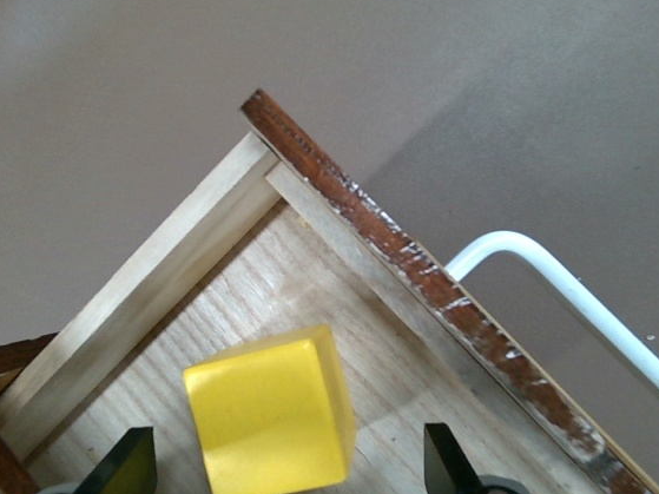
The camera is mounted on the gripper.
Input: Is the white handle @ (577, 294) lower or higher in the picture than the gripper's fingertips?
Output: The white handle @ (577, 294) is higher in the picture.
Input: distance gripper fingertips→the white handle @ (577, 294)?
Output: Around 4.4 in to the white handle @ (577, 294).
